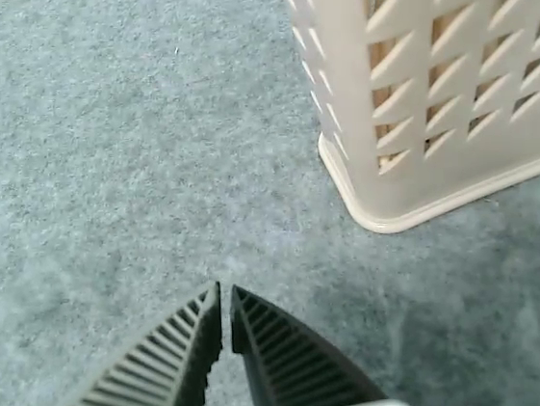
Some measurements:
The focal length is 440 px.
The distance from the camera to the spot at pixel (303, 30) is 129 millimeters.
Measured point to point, the spot at pixel (346, 32) and the basket seen at (417, 165) are 59 millimeters apart.
Ranking the spot at pixel (487, 318) and the spot at pixel (346, 32) by depth, the farther comes out as the spot at pixel (487, 318).
Between the spot at pixel (250, 231) and the basket seen at (417, 165), the lens is nearest to the basket seen at (417, 165).
